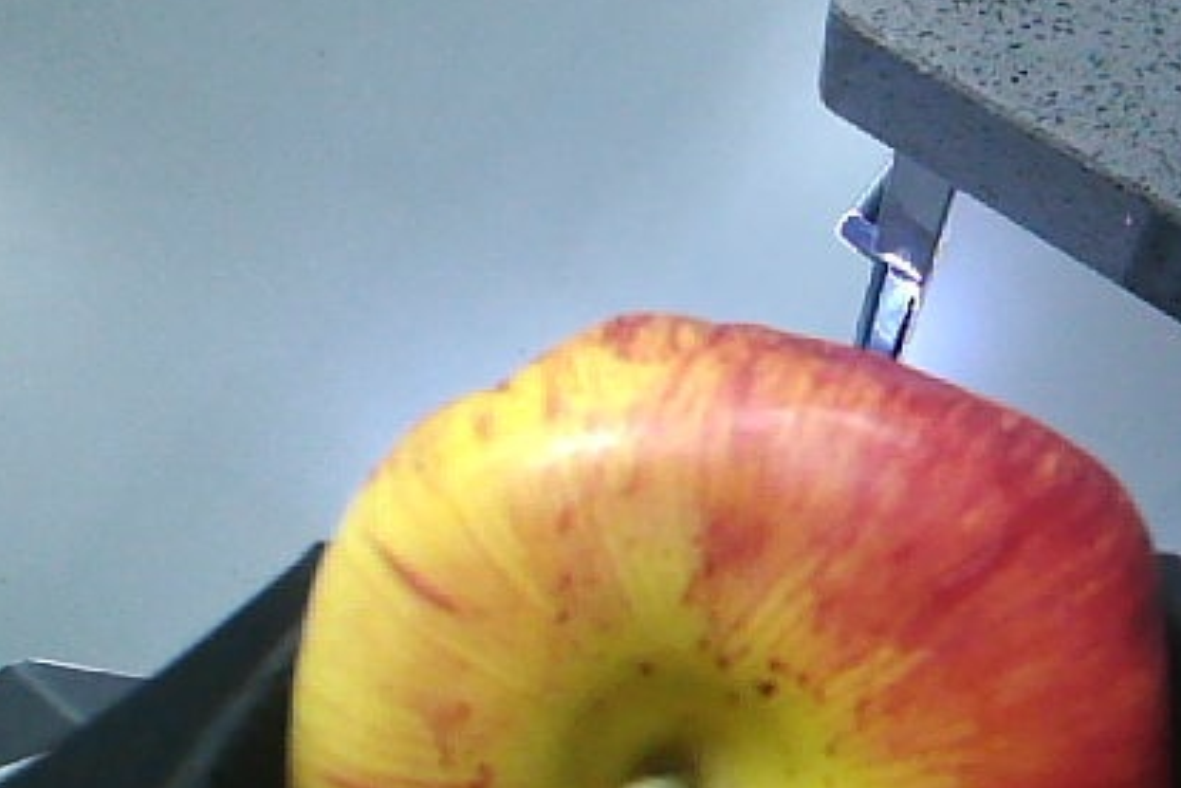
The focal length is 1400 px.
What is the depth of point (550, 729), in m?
0.096
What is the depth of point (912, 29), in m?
0.305
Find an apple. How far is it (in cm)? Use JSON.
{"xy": [735, 669], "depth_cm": 9.5}
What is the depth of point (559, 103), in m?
1.272
